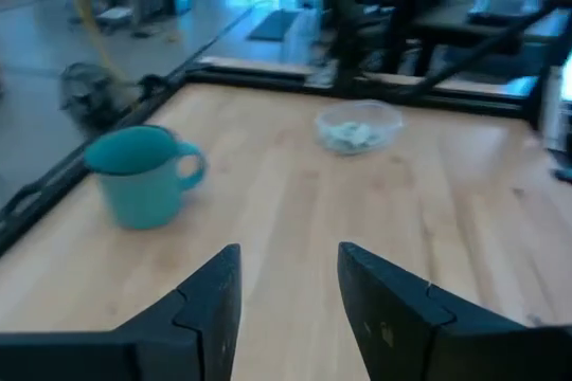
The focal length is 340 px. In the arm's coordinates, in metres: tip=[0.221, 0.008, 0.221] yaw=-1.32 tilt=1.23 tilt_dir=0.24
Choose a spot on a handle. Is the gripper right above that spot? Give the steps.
Handle: pixel (188, 149)
Where the gripper would land: below the image
Gap right in the image ≈ -0.094 m
Gap up in the image ≈ 0.306 m
Image right, in the arm's axes = (cos(yaw), sin(yaw)) = (cos(-1.32), sin(-1.32)) = (0.248, -0.969)
Image up, in the arm's axes = (-sin(yaw), cos(yaw)) = (0.969, 0.248)
Move = gap right × image right + gap up × image up = -0.094 × (0.248, -0.969) + 0.306 × (0.969, 0.248) = (0.273, 0.167) m
Target = tip + move = (0.221, 0.008) + (0.273, 0.167) = (0.494, 0.175) m
Length of the move = √(0.273² + 0.167²) = 0.320 m
Lined up (within 0.02 m)? 0.320 ≥ 0.02, so no
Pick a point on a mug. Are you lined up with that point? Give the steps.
Mug: pixel (133, 155)
Where the gripper would land: below the image
Gap right in the image ≈ -0.169 m
Gap up in the image ≈ 0.314 m
Image right, in the arm's axes = (cos(yaw), sin(yaw)) = (cos(-1.32), sin(-1.32)) = (0.248, -0.969)
Image up, in the arm's axes = (-sin(yaw), cos(yaw)) = (0.969, 0.248)
Move = gap right × image right + gap up × image up = -0.169 × (0.248, -0.969) + 0.314 × (0.969, 0.248) = (0.262, 0.242) m
Target = tip + move = (0.221, 0.008) + (0.262, 0.242) = (0.483, 0.250) m
Length of the move = √(0.262² + 0.242²) = 0.357 m
Lined up (within 0.02 m)? 0.357 ≥ 0.02, so no
